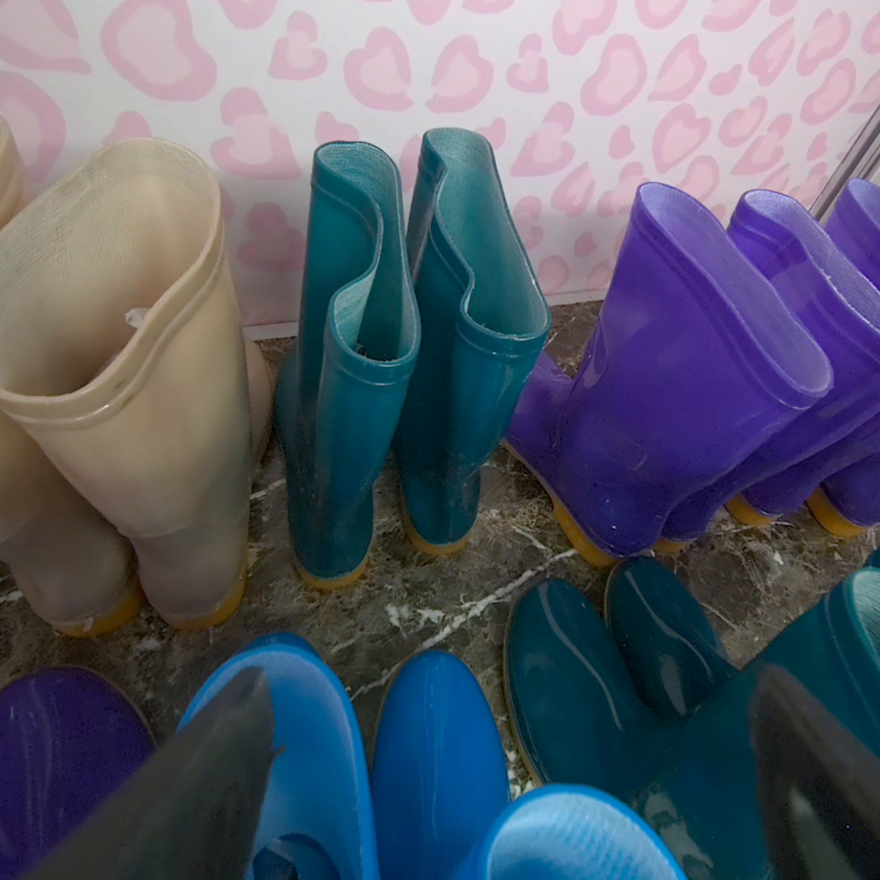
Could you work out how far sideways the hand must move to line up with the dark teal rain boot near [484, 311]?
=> 11 millimeters to the left
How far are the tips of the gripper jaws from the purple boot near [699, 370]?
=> ~269 millimeters
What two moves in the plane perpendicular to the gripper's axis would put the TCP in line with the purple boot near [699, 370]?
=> 113 millimeters to the right and 63 millimeters down
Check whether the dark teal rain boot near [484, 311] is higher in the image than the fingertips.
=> yes
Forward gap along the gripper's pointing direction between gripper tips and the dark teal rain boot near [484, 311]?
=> ~189 millimeters
